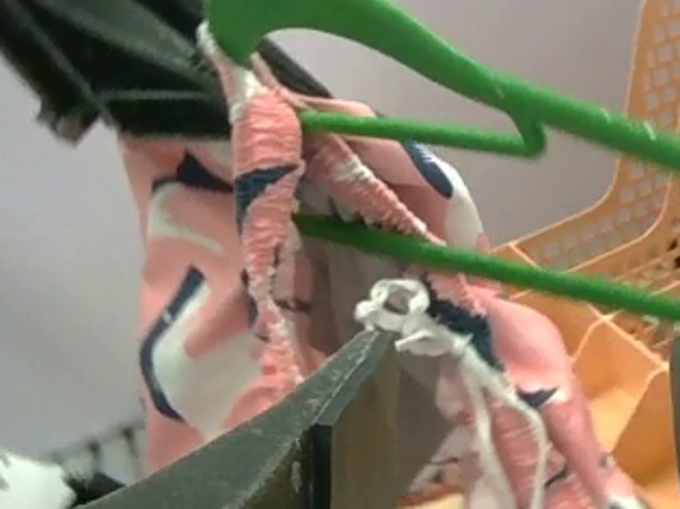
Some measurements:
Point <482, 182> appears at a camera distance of 925 mm.
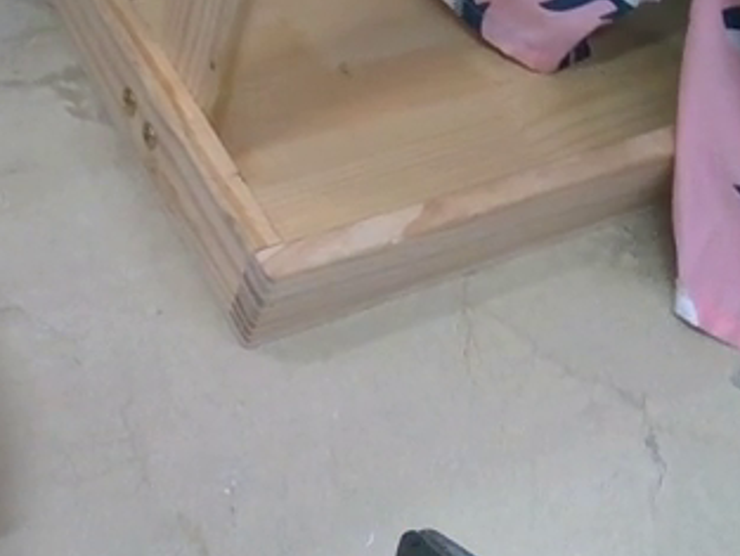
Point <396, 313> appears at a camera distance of 493 mm.
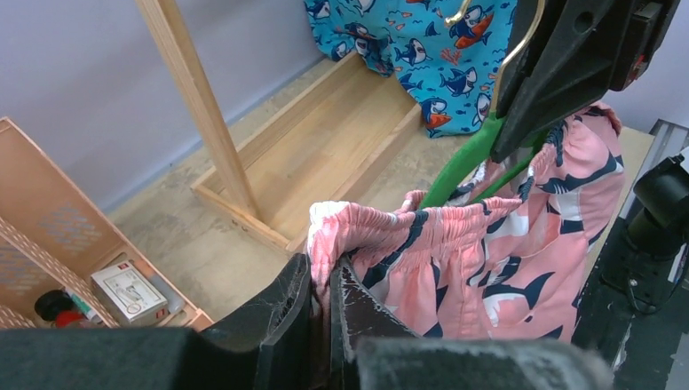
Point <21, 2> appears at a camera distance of 493 mm.
